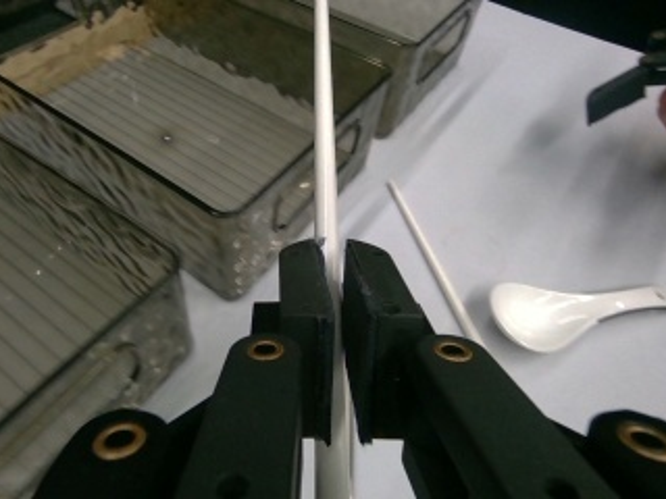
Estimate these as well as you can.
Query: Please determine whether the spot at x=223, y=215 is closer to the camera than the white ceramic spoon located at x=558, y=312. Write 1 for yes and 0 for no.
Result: 1
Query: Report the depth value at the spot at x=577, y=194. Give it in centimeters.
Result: 34.3 cm.
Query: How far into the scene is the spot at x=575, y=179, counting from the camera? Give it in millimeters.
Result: 352 mm.
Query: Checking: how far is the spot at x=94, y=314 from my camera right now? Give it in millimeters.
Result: 234 mm.
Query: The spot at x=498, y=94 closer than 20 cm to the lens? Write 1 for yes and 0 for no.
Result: 0
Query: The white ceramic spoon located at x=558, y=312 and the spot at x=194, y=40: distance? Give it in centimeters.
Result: 33.5 cm.
